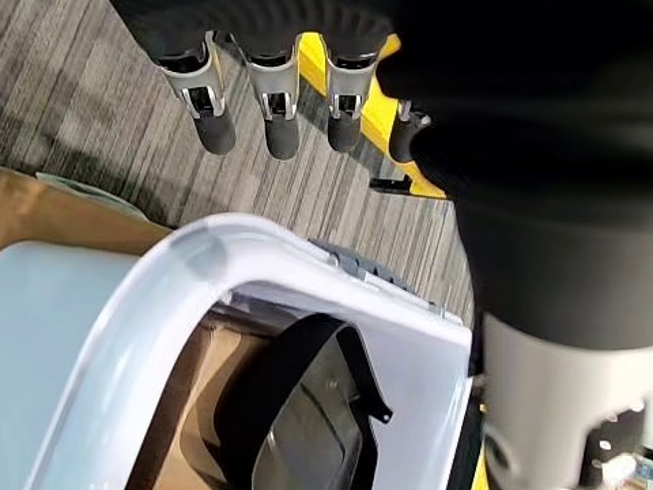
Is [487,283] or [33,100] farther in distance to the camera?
[33,100]

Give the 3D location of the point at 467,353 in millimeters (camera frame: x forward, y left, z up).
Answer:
(396, -128, -98)

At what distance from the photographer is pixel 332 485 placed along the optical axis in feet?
1.118

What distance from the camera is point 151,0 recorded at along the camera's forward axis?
0.262ft

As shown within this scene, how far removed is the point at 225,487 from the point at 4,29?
0.466m

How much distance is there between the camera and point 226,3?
0.078m

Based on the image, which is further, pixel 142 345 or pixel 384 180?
pixel 384 180

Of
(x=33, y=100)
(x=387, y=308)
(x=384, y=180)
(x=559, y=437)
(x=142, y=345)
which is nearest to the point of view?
(x=559, y=437)

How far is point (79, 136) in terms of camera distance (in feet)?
1.531

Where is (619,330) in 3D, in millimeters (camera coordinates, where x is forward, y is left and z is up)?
(60, -40, -12)

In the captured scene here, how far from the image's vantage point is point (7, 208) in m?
0.302

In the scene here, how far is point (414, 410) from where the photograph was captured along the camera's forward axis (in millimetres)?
410

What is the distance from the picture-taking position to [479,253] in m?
0.066

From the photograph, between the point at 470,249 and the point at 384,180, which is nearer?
the point at 470,249

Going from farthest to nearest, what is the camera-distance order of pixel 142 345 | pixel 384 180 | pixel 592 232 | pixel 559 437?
pixel 384 180
pixel 142 345
pixel 559 437
pixel 592 232

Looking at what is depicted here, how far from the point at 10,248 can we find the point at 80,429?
0.794 ft

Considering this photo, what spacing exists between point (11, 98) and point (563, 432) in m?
0.526

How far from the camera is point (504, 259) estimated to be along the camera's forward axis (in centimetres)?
6.2

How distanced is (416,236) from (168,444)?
3.105 ft

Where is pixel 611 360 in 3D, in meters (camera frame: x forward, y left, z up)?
(0.063, -0.041, -0.016)

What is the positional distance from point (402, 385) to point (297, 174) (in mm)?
445

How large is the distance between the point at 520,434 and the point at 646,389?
0.021 metres

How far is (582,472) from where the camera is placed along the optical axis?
7.8 cm
